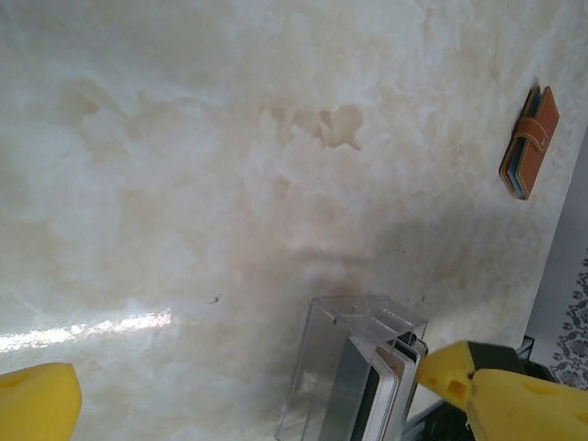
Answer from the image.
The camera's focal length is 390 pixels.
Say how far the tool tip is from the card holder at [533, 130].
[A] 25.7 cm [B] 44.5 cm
B
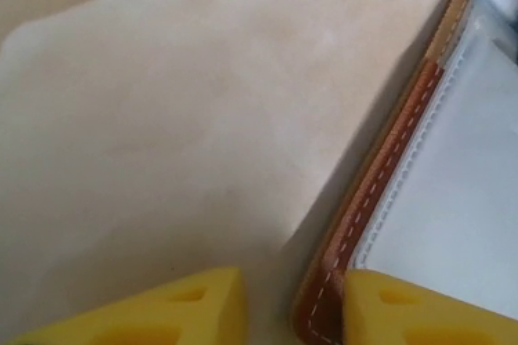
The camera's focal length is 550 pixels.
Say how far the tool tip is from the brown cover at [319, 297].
0.7 cm
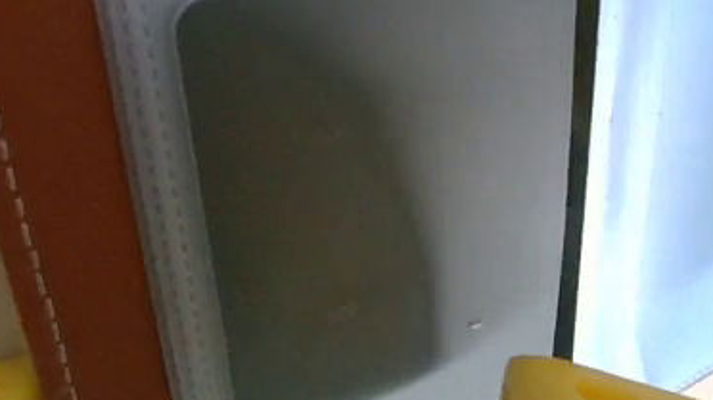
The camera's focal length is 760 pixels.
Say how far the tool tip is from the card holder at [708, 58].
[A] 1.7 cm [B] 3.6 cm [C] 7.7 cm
C
